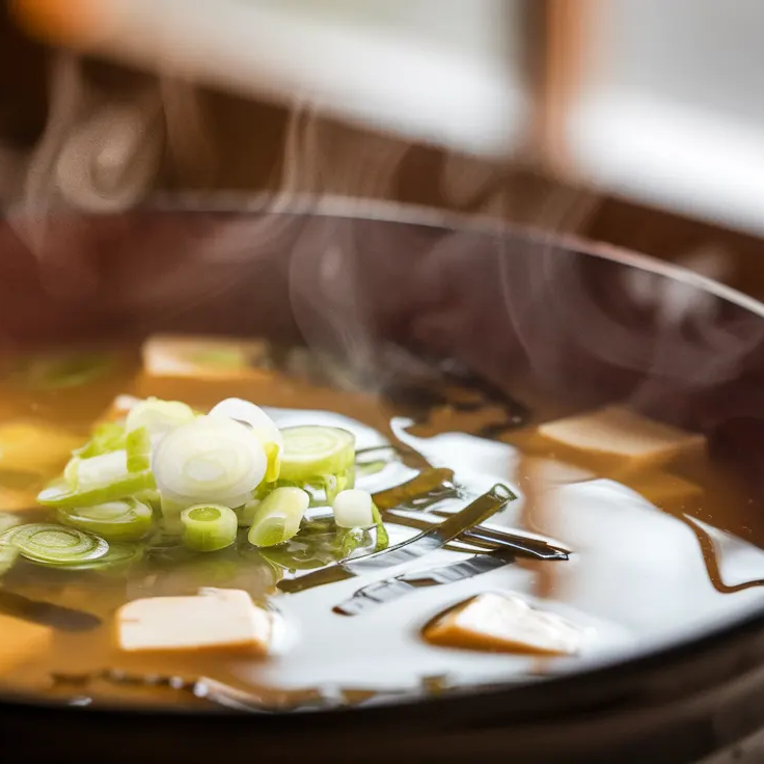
the point at column 330, row 618 depth (from camera) (millimeters): 178
camera-to-green onion white ring at column 209, row 461 distance (millimeters): 192
the point at column 539, row 274 depth beyond the point at column 555, row 646 (millimeters): 64
est. distance the green onion white ring at column 209, row 461 to the point at column 270, row 631 (millimeters): 22
the point at column 539, row 274 to the point at column 555, row 646 dist (millimeters): 73
